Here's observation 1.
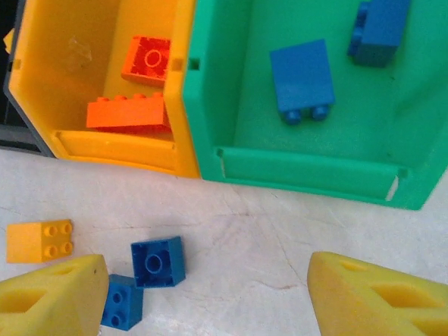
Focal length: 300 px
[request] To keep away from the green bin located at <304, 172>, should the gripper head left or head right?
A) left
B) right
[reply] A
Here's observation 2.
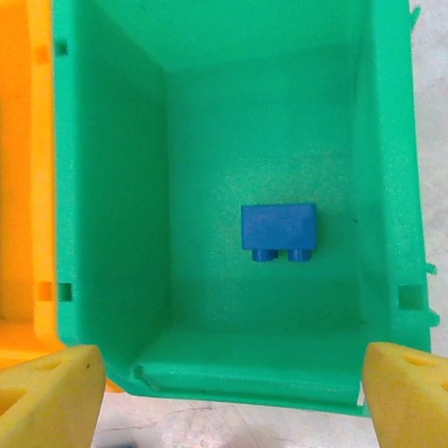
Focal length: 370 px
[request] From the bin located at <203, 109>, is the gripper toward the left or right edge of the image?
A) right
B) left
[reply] A
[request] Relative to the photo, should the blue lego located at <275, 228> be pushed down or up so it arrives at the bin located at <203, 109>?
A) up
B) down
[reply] A
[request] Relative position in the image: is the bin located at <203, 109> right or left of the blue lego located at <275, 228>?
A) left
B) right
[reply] A
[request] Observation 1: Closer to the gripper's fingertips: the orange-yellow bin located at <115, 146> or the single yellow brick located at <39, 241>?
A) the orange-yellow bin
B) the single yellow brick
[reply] A
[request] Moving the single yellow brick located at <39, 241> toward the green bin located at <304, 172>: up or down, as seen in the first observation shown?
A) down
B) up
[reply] B
